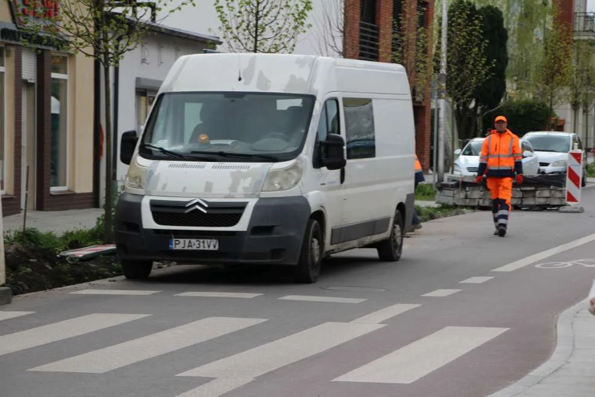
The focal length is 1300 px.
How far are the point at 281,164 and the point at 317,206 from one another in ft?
2.04

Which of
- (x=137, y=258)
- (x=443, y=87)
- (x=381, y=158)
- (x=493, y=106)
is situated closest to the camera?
(x=137, y=258)

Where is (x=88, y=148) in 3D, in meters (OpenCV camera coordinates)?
(-4.08, -0.97, 25.27)

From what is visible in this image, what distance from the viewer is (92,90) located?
2522cm

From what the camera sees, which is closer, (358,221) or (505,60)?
(358,221)

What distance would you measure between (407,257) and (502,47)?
34.7m

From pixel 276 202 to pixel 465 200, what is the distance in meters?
15.6

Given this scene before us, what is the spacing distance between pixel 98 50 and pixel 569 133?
2593 centimetres

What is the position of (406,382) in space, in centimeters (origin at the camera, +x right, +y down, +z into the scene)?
(65, 110, 775)

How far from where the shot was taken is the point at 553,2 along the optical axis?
60.7 metres

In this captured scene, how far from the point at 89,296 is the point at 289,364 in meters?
4.17

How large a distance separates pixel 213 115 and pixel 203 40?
16872mm

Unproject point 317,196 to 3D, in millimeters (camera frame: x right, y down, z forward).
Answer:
(206, -25, 13219)

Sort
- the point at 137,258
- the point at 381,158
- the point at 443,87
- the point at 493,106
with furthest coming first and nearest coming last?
the point at 493,106
the point at 443,87
the point at 381,158
the point at 137,258

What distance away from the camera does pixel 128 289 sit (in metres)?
12.6

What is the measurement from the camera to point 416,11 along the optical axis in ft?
123

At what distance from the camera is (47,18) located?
17906 millimetres

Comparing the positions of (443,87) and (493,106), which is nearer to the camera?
(443,87)

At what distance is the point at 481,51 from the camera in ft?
150

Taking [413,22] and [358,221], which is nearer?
[358,221]

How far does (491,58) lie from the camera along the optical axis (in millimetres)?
49469

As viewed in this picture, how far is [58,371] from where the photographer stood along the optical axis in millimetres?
8023

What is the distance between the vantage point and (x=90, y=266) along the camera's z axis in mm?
14219
